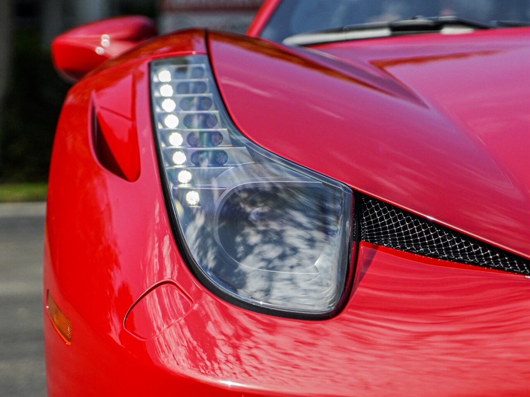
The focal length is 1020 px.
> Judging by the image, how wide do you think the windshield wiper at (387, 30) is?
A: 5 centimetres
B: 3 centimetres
B: 3 centimetres
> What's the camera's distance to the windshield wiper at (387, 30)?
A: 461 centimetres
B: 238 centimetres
B: 238 centimetres
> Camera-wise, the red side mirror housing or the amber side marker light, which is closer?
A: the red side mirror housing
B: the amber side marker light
B: the amber side marker light
